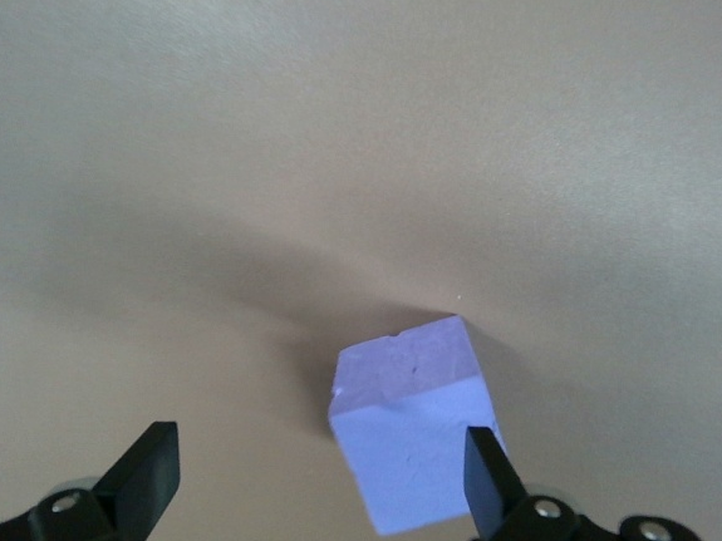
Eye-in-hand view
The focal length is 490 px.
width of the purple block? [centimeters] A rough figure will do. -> 6 cm, roughly.
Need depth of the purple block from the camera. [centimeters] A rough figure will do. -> Looks like 18 cm.
